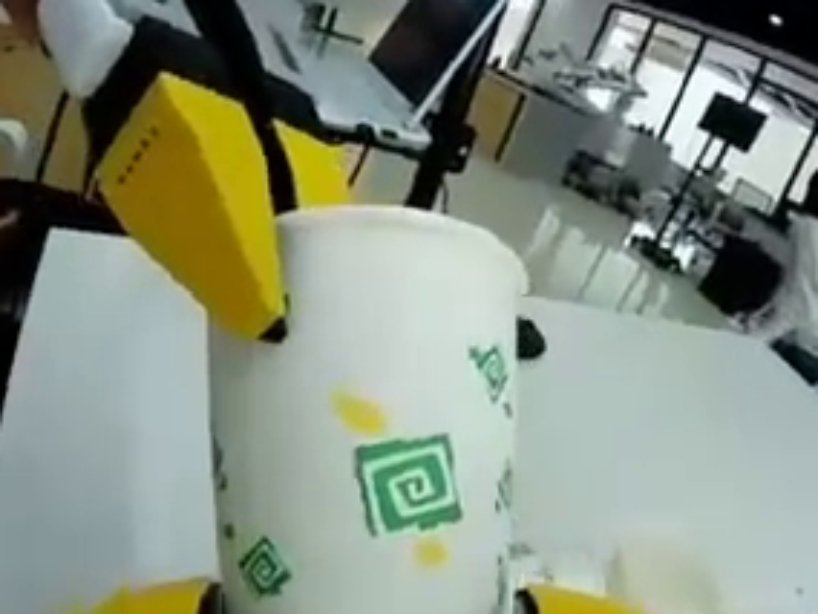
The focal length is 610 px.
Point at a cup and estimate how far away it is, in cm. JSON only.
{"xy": [364, 433], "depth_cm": 9.7}
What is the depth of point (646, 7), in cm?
510.1
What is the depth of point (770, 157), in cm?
453.4
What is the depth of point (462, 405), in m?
0.102
